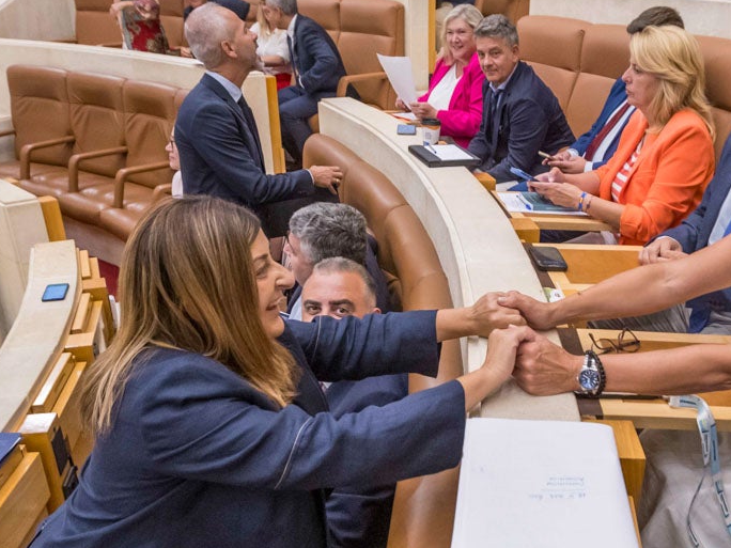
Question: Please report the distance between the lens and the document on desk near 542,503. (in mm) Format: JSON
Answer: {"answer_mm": 1056}

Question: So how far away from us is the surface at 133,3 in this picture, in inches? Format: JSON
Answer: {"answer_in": 186.2}

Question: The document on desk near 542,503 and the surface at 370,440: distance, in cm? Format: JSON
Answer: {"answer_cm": 24.7}

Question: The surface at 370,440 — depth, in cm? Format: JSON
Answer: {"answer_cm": 115.0}

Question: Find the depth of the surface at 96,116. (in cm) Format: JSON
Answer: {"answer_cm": 463.5}

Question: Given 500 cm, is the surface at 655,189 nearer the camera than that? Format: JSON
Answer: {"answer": true}

